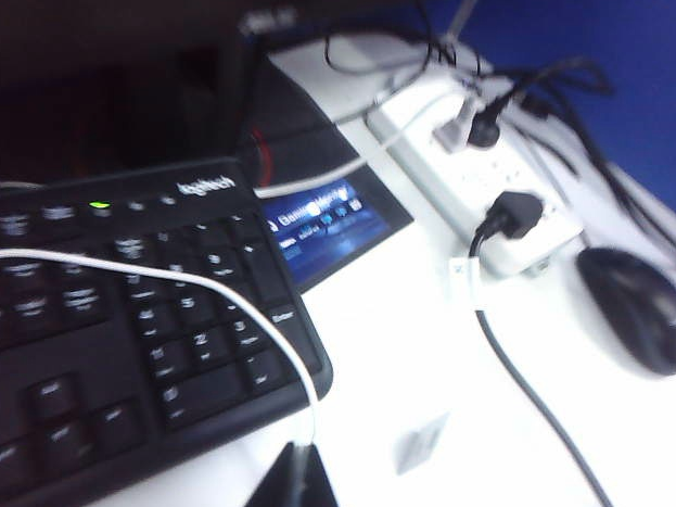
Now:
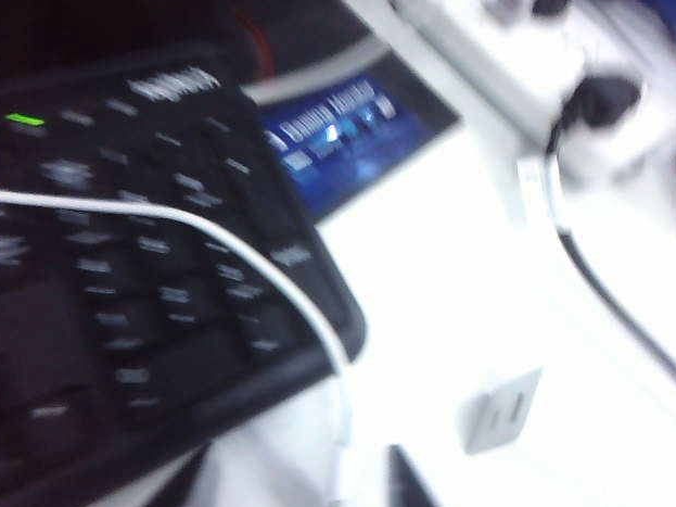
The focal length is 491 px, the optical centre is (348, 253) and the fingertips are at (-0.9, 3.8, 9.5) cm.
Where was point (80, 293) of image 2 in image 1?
[133, 332]
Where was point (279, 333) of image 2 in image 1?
[271, 372]
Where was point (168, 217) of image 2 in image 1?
[194, 282]
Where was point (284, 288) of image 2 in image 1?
[276, 339]
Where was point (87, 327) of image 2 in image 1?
[139, 357]
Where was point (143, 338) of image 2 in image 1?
[175, 367]
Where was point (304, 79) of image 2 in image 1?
[296, 182]
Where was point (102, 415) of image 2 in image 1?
[149, 420]
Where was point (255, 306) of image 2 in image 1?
[255, 351]
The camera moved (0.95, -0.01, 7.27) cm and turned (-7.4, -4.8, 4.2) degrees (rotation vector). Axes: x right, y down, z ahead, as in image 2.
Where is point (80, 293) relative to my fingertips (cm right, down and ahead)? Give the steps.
Match in image 1: (133, 332)
Lens distortion: small
Corrected for the turn = (133, 332) rotated by (7.4, 4.8, -4.2) degrees = (187, 280)
Disparity in x = 187 − 80 = 107 px
Pixels from centre = 187 − 348 = -161 px
Depth = (focal length × move right − pixels from centre × move ahead) ÷ disparity = (491 × 0.95 − (-161) × 7.27) ÷ 107 = (466.45 − (-1170.47)) ÷ 107 = 1636.92 ÷ 107 = 15.3 cm
Right of the camera = (x − centre x) × depth ÷ focal length = (80 − 348) × 15.3 ÷ 491 = -8.4 cm
Down from the camera = (y − centre y) × depth ÷ focal length = (293 − 253) × 15.3 ÷ 491 = 1.2 cm
Offset = (right, down, depth) − fingertips = (-8.4, 1.2, 15.3) − (-0.9, 3.8, 9.5) = (-7.5, -2.6, 5.8) cm
Would closing now pinch that exact spot? no
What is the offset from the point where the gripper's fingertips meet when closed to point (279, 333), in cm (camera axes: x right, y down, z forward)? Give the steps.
Match in image 1: (271, 372)
Lens distortion: small
Corrected for the turn = (271, 372) rotated by (7.4, 4.8, -4.2) degrees = (320, 309)
Disparity in x = 320 − 279 = 41 px
Pixels from centre = 320 − 348 = -28 px
Depth = (focal length × move right − pixels from centre × move ahead) ÷ disparity = (491 × 0.95 − (-28) × 7.27) ÷ 41 = (466.45 − (-203.56)) ÷ 41 = 670.01 ÷ 41 = 16.3 cm
Right of the camera = (x − centre x) × depth ÷ focal length = (279 − 348) × 16.3 ÷ 491 = -2.3 cm
Down from the camera = (y − centre y) × depth ÷ focal length = (333 − 253) × 16.3 ÷ 491 = 2.7 cm
Offset = (right, down, depth) − fingertips = (-2.3, 2.7, 16.3) − (-0.9, 3.8, 9.5) = (-1.4, -1.1, 6.8) cm
Would closing now pinch that exact spot? no
